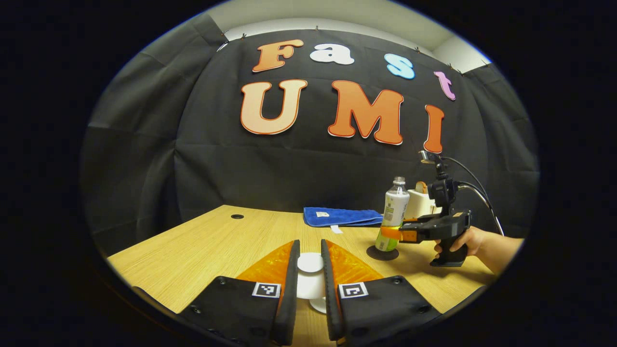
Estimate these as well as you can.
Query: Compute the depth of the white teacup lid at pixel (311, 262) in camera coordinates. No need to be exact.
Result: 10 cm.
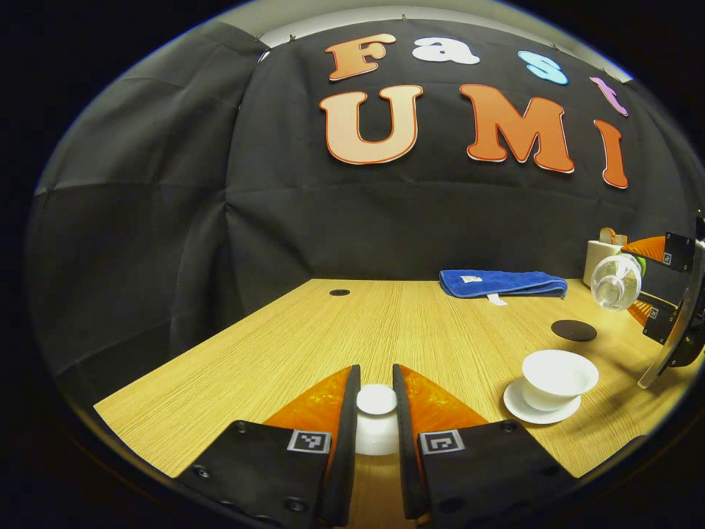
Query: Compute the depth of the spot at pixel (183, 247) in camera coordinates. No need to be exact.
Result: 52 cm.
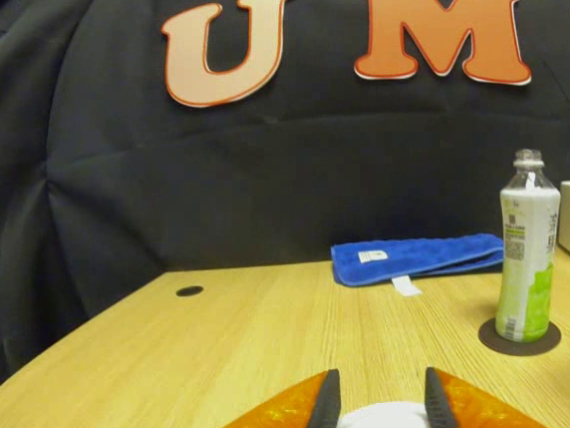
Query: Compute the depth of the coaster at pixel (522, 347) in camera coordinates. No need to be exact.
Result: 23 cm.
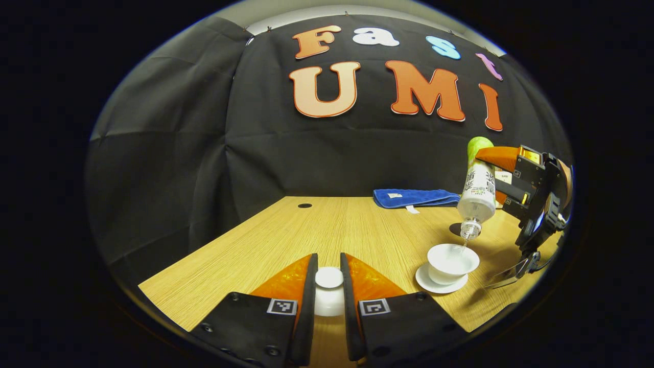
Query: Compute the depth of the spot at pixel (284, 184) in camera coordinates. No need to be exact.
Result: 75 cm.
